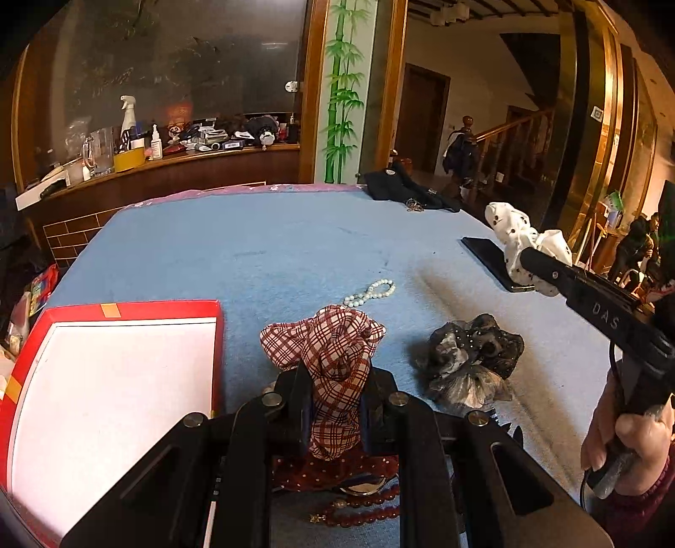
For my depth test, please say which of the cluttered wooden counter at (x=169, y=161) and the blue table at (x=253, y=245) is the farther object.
Probably the cluttered wooden counter.
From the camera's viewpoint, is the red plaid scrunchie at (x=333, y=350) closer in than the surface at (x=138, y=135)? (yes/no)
yes
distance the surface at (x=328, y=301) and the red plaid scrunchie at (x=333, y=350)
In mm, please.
About 184 millimetres.
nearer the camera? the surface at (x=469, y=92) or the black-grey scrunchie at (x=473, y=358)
The black-grey scrunchie at (x=473, y=358) is the nearer one.
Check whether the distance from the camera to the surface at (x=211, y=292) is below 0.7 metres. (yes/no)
yes
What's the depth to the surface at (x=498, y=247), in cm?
The surface at (x=498, y=247) sits about 46.0 centimetres away.
